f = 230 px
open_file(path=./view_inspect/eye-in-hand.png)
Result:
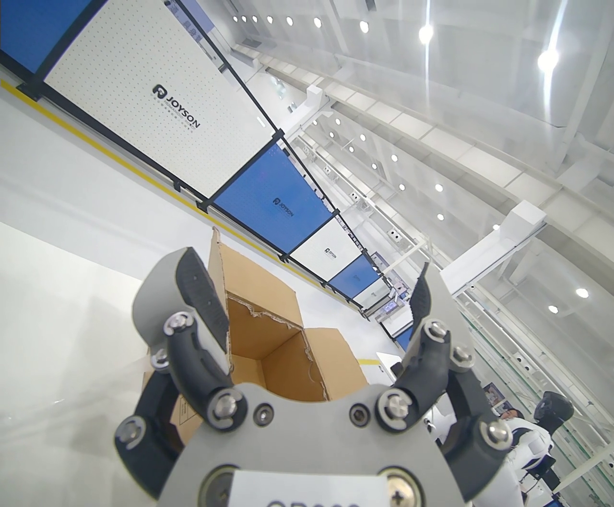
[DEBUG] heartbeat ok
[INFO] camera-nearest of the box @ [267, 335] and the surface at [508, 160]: The box @ [267, 335].
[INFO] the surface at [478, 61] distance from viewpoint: 5.64 m.
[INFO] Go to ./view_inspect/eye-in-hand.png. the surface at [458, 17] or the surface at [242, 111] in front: The surface at [242, 111].
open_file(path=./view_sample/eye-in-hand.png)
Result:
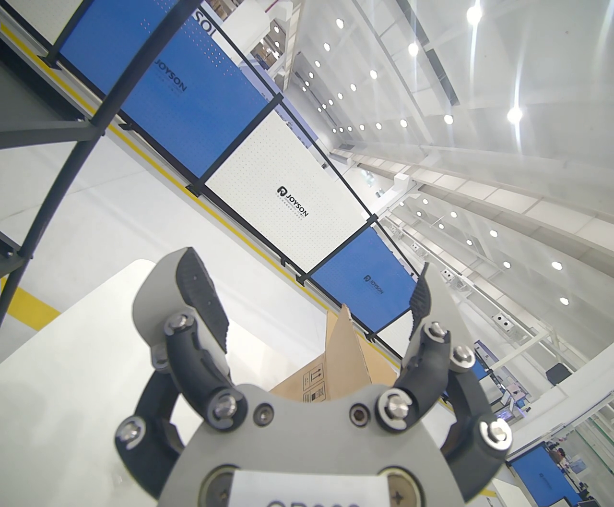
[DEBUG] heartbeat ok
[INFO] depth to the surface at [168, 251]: 1.38 m.
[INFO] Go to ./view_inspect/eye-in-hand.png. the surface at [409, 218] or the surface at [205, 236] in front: The surface at [205, 236].
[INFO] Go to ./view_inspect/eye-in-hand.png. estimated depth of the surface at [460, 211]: 8.38 m.
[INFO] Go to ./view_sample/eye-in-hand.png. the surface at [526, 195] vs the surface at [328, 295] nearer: The surface at [328, 295].
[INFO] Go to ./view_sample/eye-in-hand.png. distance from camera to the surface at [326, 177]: 2.25 m.
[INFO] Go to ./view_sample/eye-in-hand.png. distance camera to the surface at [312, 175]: 2.22 m.
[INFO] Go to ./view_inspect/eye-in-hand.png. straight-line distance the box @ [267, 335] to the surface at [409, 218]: 10.34 m.
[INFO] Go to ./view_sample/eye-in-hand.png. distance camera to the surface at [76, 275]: 0.88 m.
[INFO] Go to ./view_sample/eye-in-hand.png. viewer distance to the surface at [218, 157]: 2.02 m.
